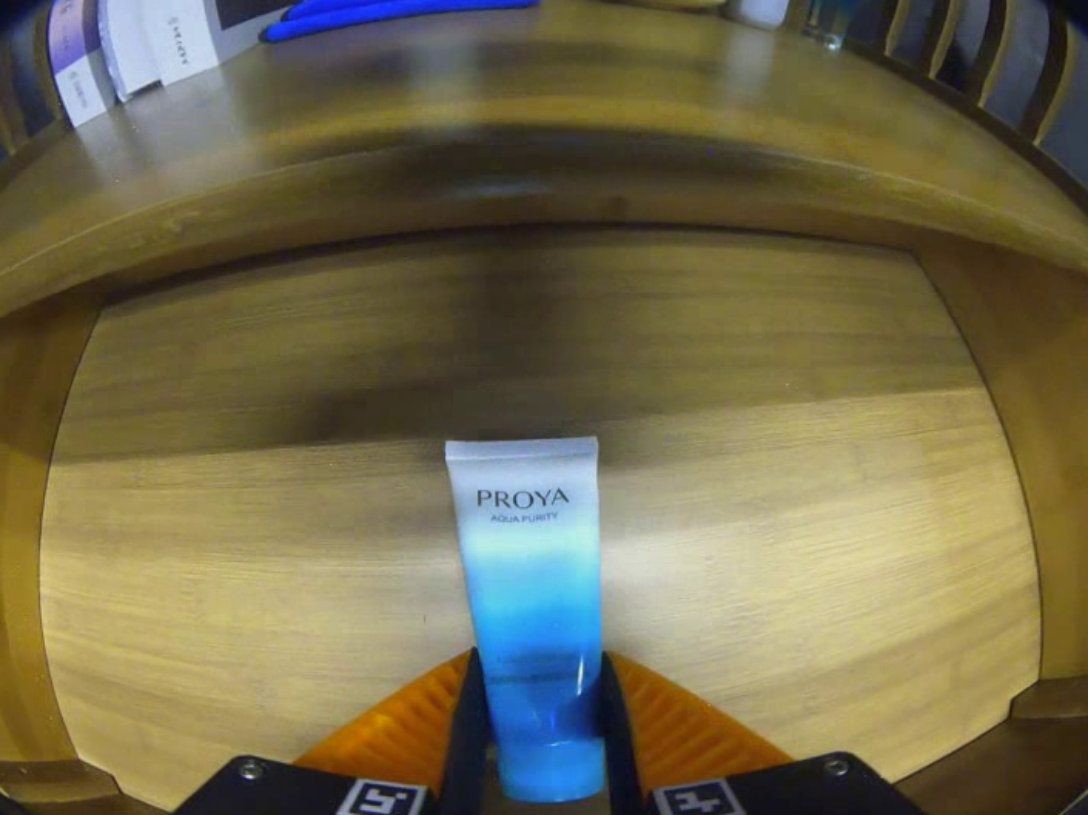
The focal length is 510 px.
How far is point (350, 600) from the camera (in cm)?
15.2
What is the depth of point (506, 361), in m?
0.185
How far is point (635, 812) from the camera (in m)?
0.064
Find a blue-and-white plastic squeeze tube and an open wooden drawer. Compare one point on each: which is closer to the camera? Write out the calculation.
Blue-and-white plastic squeeze tube: at (530, 598), depth ≈ 12.2 cm
Open wooden drawer: at (233, 552), depth ≈ 15.4 cm
Compare the depths: 12.2 < 15.4
Answer: blue-and-white plastic squeeze tube
